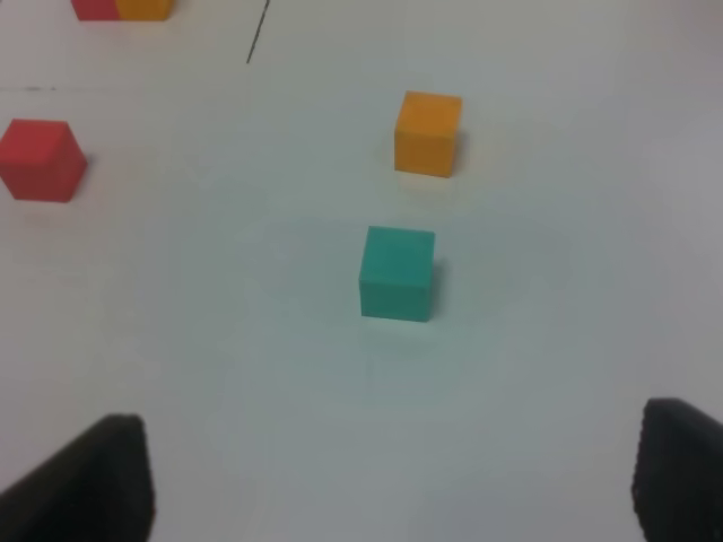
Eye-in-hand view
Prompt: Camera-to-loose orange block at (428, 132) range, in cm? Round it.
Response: The distance from the camera to the loose orange block at (428, 132) is 46 cm.

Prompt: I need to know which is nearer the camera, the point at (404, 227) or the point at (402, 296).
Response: For the point at (404, 227) versus the point at (402, 296), closer to the camera is the point at (402, 296).

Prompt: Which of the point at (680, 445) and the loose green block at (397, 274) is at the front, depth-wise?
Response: Of the two, the point at (680, 445) and the loose green block at (397, 274), the one nearest the camera is the point at (680, 445).

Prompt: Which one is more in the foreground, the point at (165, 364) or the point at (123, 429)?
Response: Between the point at (123, 429) and the point at (165, 364), the nearer to the camera turns out to be the point at (123, 429).

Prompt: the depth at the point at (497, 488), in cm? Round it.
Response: The distance between the lens and the point at (497, 488) is 34 cm.

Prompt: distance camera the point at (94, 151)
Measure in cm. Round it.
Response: Relative to the camera, the point at (94, 151) sits at a depth of 52 cm.

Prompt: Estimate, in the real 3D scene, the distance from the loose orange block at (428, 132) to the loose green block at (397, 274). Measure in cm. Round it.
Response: Taking depth into account, the loose orange block at (428, 132) and the loose green block at (397, 274) are 12 cm apart.

